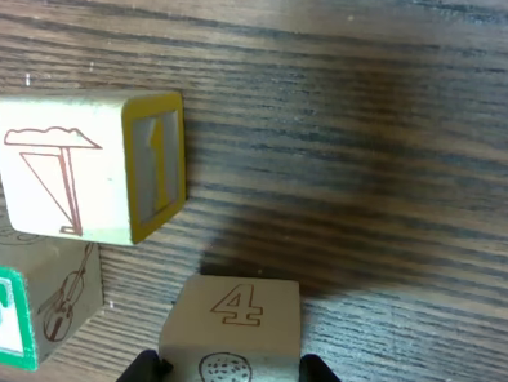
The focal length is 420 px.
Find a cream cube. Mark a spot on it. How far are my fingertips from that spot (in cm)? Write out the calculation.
Where the fingertips would meet: pixel (241, 375), depth ≈ 9.5 cm
Cream cube: pixel (230, 334), depth ≈ 9.0 cm
Ahead = object depth − fingertip depth = 9.0 − 9.5 = -0.5 cm
Right of the fingertips ≈ -0.2 cm
Down from the fingertips ≈ -1.1 cm
Total distance = √(ahead² + right² + down²) = √((-0.5)² + (-0.2)² + (-1.1)²) = 1.2 cm
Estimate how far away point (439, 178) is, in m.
0.095
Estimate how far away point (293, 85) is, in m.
0.096
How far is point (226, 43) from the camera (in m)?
0.096
